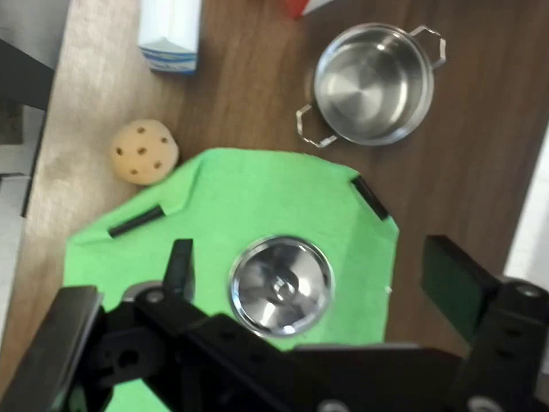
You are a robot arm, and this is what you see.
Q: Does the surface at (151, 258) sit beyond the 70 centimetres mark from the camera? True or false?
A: False.
